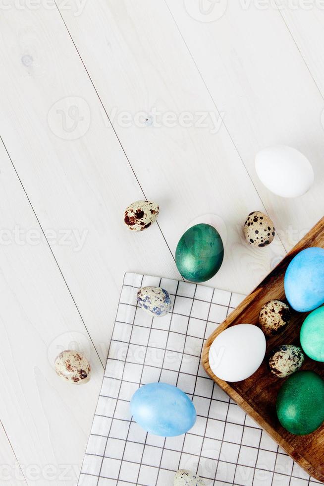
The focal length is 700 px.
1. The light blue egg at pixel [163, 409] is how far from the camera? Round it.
24 inches
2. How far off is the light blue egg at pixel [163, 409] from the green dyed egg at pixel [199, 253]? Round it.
6 inches
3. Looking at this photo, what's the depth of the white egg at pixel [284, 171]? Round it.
25 inches
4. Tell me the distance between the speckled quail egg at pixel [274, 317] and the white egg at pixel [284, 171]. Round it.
5 inches
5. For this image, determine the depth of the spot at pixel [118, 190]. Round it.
27 inches
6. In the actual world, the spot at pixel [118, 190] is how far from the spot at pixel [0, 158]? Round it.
5 inches
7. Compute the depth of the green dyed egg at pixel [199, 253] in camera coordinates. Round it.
24 inches
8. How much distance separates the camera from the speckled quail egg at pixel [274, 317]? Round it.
24 inches
